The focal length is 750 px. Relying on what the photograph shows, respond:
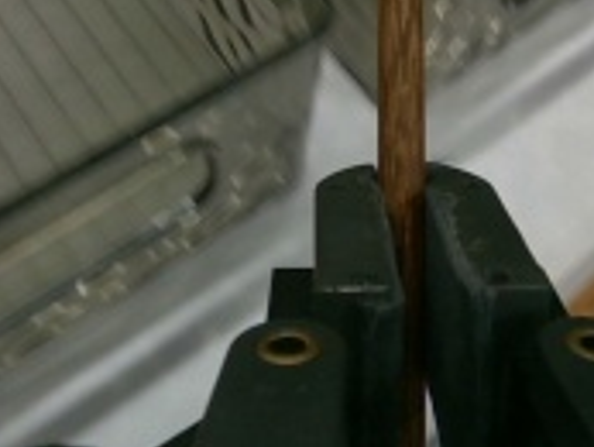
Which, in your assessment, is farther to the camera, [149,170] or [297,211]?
[297,211]

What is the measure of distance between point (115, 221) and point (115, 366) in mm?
54

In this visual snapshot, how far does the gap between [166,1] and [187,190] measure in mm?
95

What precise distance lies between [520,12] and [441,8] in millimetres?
51

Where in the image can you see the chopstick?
(400, 5)

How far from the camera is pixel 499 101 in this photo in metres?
0.24

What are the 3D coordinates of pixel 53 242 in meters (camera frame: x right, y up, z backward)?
(-0.047, -0.004, -0.149)

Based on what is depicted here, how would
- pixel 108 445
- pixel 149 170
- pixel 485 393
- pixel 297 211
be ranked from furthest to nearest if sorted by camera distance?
pixel 297 211, pixel 108 445, pixel 149 170, pixel 485 393

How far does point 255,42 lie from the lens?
20.0cm

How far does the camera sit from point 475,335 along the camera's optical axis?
75mm

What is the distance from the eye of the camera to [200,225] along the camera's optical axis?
7.76 inches

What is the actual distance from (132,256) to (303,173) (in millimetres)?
63

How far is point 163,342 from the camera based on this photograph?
20.3 cm

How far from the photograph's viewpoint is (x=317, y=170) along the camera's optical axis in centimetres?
22.4

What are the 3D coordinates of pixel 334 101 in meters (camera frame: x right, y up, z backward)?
(0.012, 0.039, -0.234)

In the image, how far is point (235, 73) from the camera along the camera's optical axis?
0.479ft

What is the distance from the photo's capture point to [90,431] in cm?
19.3

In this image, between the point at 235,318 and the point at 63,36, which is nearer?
the point at 235,318
